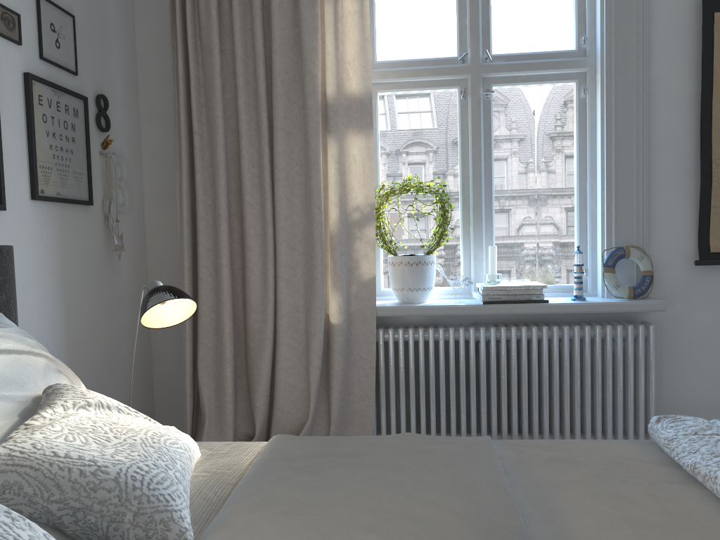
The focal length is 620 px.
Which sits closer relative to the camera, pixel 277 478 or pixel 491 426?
pixel 277 478

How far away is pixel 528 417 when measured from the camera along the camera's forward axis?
2795 mm

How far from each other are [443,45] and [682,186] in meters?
1.22

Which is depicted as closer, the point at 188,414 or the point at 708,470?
the point at 708,470

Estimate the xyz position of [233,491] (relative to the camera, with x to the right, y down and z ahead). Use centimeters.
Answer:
(-24, 40, 119)

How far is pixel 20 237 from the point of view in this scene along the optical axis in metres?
2.01

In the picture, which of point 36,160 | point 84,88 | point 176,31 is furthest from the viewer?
point 176,31

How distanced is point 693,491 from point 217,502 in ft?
2.94

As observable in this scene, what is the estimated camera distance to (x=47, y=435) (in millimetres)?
1036

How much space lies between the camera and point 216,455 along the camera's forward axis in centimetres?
149

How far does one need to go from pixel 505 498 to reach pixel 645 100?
2.14 m

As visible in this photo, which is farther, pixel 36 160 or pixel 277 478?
pixel 36 160

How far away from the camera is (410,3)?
112 inches

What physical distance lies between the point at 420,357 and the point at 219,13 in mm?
1686

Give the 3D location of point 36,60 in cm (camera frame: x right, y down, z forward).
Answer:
(-110, -75, 212)

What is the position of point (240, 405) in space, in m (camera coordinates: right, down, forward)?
(-0.51, 0.53, 2.67)

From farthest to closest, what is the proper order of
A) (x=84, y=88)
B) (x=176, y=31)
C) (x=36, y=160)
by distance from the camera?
(x=176, y=31), (x=84, y=88), (x=36, y=160)

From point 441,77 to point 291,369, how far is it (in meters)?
1.46

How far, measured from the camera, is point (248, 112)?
2.60 m

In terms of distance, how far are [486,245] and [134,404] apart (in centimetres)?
174

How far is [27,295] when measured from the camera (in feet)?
6.69

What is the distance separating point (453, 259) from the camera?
290 centimetres

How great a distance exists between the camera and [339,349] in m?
2.58
